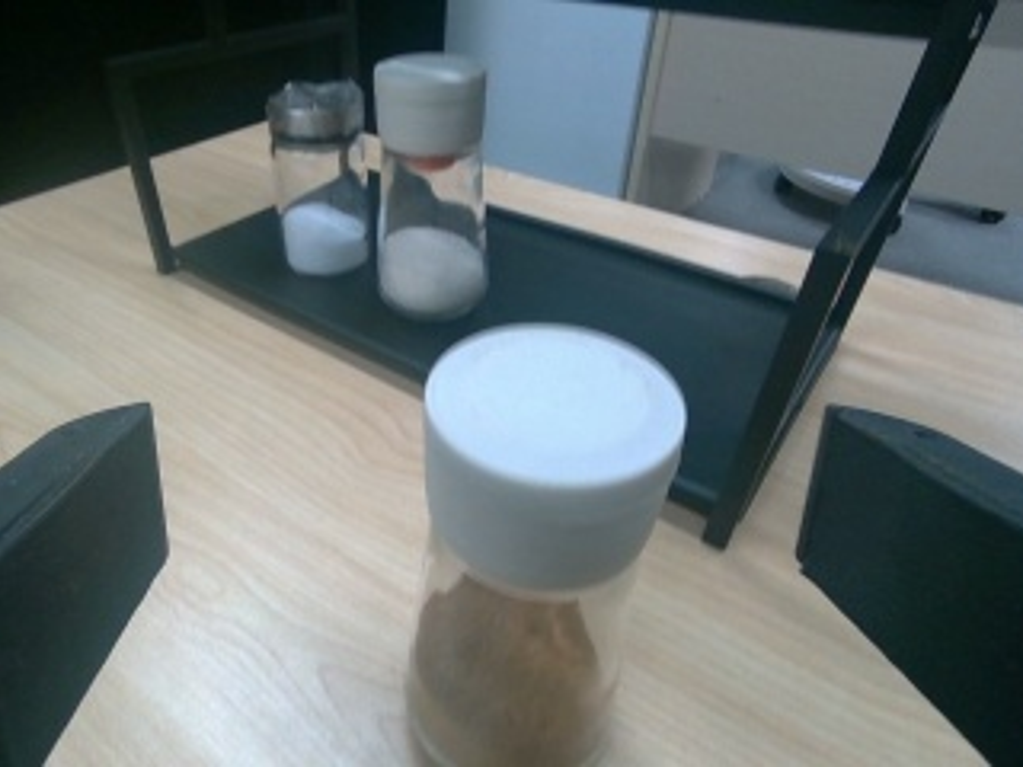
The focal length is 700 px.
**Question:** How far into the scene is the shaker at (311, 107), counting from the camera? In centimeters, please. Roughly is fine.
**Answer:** 43 centimetres

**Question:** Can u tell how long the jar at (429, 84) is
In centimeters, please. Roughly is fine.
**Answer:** 15 centimetres

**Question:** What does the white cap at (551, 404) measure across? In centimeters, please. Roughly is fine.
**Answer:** 6 centimetres

